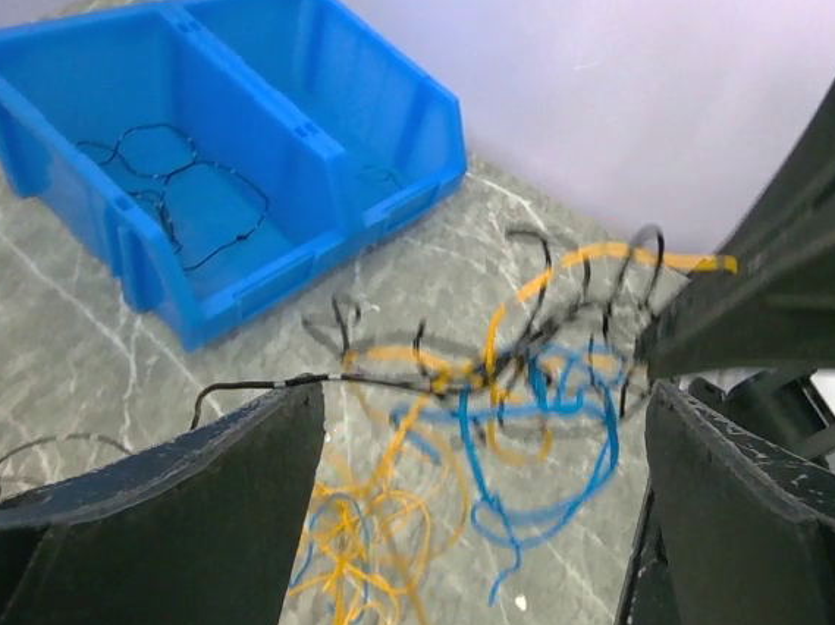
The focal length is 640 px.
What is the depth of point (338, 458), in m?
0.460
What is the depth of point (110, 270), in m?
0.476
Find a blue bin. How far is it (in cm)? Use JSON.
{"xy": [281, 129], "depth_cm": 48.2}
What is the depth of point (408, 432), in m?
0.493
